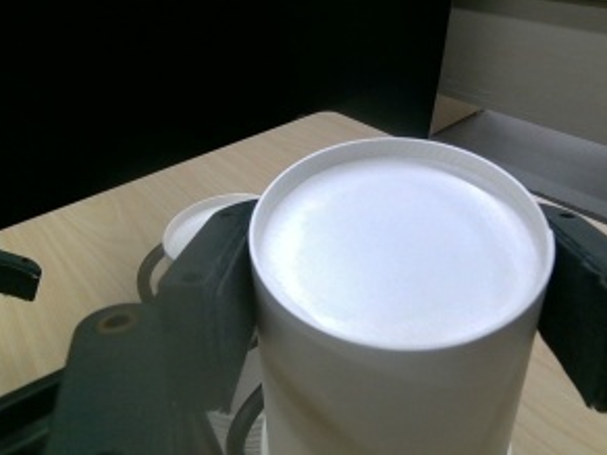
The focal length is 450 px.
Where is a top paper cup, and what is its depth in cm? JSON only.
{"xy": [398, 269], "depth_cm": 8.3}
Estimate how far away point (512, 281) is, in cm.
8.0
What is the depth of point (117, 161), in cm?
83.1
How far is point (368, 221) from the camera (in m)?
0.09
